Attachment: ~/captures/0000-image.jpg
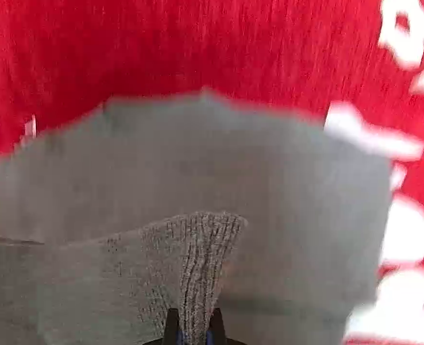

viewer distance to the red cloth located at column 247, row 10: 9.3 in
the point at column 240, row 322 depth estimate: 7.7 in
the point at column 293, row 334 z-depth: 7.4 in
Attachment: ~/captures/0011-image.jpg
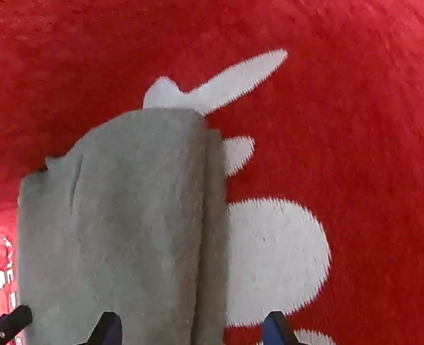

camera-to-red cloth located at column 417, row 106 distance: 4.2 in
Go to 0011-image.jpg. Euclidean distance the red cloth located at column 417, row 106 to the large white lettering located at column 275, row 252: 3.7 in
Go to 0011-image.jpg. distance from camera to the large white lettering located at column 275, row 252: 5.1 in
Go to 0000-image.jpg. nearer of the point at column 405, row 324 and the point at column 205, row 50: The point at column 405, row 324
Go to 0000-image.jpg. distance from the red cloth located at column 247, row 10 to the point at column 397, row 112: 7.5 in
